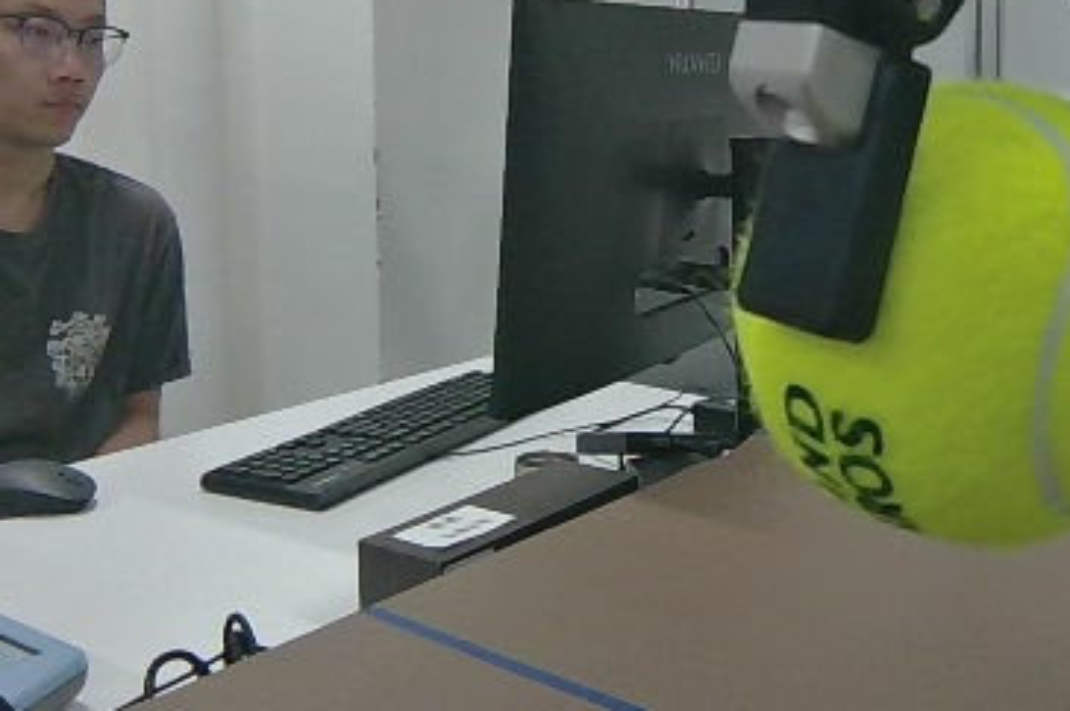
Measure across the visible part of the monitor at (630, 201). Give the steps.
True size ≈ 31.2 cm
Endpoints: (621, 378), (641, 8)
Apparent size = √((641 - 621)² + (378 - 8)²) = 371 px
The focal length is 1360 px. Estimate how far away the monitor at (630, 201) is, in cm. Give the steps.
Distance = focal length × true size / apparent size = 1360 × 31.2 / 371 = 114.4 cm
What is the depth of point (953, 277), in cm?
17.6
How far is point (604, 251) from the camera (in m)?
1.106
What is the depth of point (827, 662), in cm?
69.3
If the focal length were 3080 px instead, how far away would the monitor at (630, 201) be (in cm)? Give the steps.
Distance = focal length × true size / apparent size = 3080 × 31.2 / 371 = 259.0 cm
